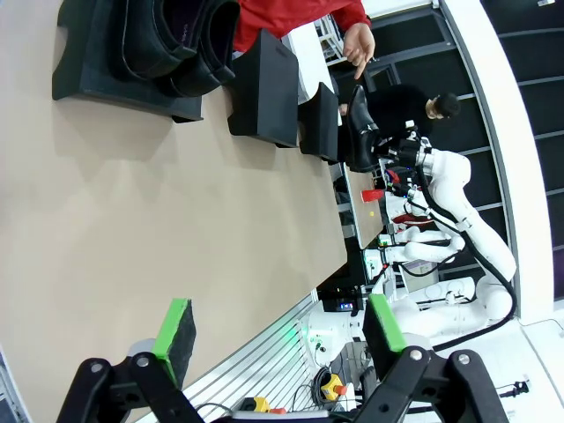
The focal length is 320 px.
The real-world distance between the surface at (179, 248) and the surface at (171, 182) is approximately 0.10m.
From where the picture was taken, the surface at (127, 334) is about 0.34m away.
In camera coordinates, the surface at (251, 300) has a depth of 0.64m.
